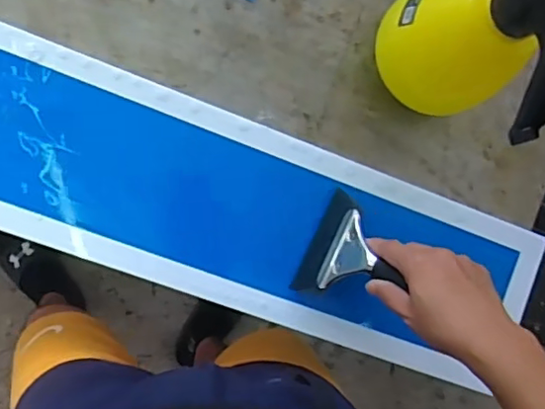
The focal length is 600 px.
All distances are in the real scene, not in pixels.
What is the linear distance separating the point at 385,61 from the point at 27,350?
1.742ft

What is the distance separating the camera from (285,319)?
0.666m

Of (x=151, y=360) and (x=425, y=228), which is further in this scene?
(x=151, y=360)

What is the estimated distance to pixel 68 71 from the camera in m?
0.624

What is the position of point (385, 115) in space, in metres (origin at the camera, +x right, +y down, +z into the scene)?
(0.131, -0.104, 0.695)

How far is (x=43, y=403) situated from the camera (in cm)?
59.6

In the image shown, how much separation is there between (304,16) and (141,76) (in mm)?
192

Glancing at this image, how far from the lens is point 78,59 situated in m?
0.626

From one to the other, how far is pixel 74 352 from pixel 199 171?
0.247 m

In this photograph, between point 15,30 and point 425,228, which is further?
point 425,228

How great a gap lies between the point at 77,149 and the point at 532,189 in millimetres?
530

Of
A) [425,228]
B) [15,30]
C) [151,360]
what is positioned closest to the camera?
[15,30]

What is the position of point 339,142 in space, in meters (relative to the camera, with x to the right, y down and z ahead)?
(0.077, -0.071, 0.689)

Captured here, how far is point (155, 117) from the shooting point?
0.665 metres

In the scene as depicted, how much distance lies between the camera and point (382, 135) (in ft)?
2.292

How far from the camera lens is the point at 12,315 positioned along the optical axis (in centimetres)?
132.2

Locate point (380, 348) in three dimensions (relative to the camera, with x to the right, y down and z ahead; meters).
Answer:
(0.117, 0.155, 0.652)

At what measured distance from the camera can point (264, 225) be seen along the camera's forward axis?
713 millimetres

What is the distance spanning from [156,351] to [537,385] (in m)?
1.037

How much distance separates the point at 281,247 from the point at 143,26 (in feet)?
0.964

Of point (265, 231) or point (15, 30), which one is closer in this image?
point (15, 30)

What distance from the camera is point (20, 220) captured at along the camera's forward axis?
0.626 meters

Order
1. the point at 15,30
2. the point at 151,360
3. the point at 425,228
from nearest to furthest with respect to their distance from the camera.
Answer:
the point at 15,30
the point at 425,228
the point at 151,360
